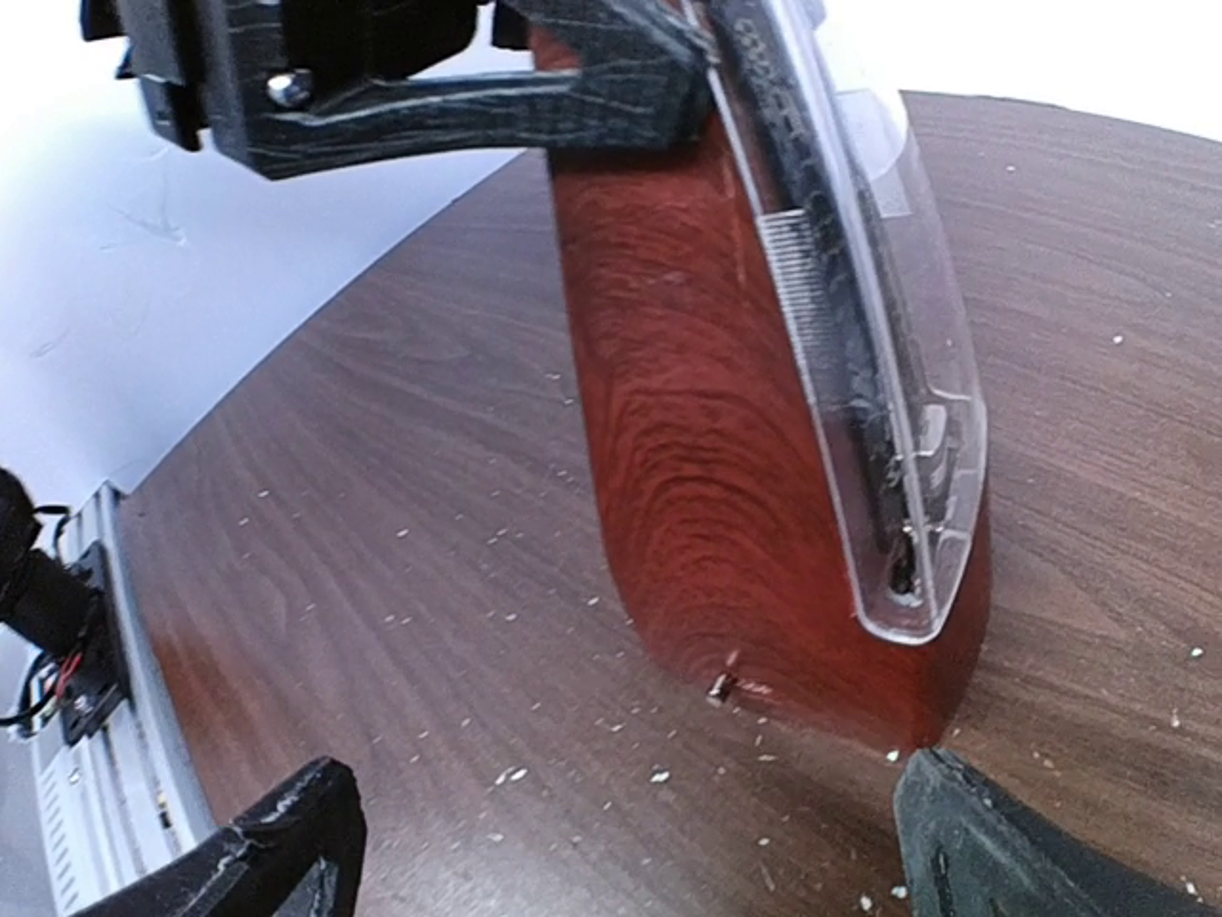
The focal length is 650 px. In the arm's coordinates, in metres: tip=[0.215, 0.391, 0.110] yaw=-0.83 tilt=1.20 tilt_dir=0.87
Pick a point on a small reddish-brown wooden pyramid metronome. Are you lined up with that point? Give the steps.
Small reddish-brown wooden pyramid metronome: at (728, 239)
Going straight down, the gripper lands at: (744, 870)
Offset right in the image ≈ 0.035 m (measured parallel to the ground, though from here the point appears left of the landing spot)
Offset up in the image ≈ 0.063 m
Image right, in the arm's axes = (cos(yaw), sin(yaw)) = (cos(-0.83), sin(-0.83)) = (0.675, -0.738)
Image up, in the arm's axes = (-sin(yaw), cos(yaw)) = (0.738, 0.675)
Move = offset right × image right + offset up × image up = 0.035 × (0.675, -0.738) + 0.063 × (0.738, 0.675) = (0.070, 0.017) m
New position = tip + move = (0.215, 0.391) + (0.070, 0.017) = (0.285, 0.408) m
Length of the move = √(0.070² + 0.017²) = 0.072 m
Lined up (within 0.02 m)? 0.072 ≥ 0.02, so no
